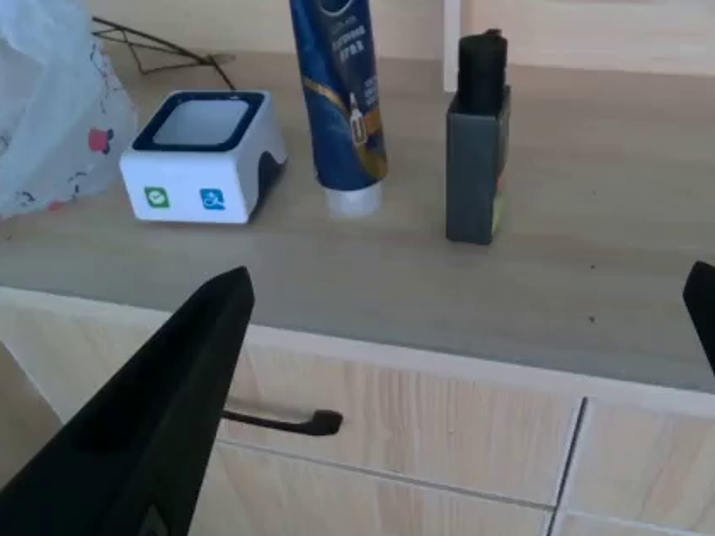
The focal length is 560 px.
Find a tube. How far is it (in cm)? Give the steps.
Pixel: (339, 94)
Edge pixels: (305, 98), (378, 90)
Size in pixels = √((378 − 305)² + (98 − 90)²) = 73 px
Real size ≈ 5.3 cm
Depth = focal length × real size / size in pixels = 560 × 5.3 / 73 = 40.7 cm
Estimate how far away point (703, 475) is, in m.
0.34
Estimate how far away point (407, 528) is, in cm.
47.6
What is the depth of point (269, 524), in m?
0.56
